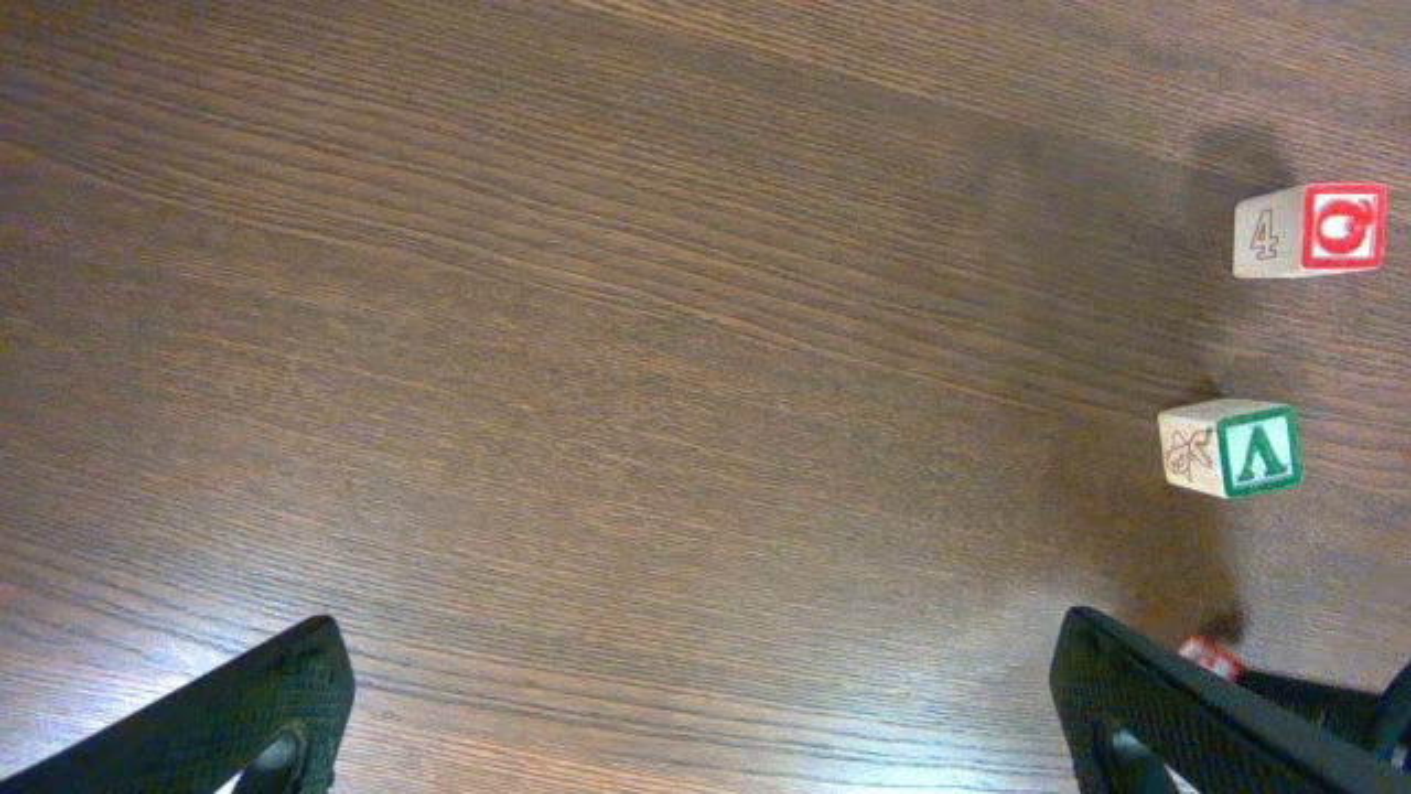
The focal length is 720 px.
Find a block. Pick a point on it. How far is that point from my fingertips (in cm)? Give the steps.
Where the fingertips would meet: at (700, 652), depth ≈ 9.5 cm
Block: at (1310, 230), depth ≈ 24.9 cm
Ahead = object depth - fingertip depth = 24.9 - 9.5 = 15.4 cm
Right of the fingertips ≈ 21.3 cm
Down from the fingertips ≈ -9.3 cm
Distance = √(ahead² + right² + down²) = √(15.4² + 21.3² + (-9.3)²) = 27.9 cm
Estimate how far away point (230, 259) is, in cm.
26.0
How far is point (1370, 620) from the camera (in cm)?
29.3
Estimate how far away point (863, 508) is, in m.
0.278
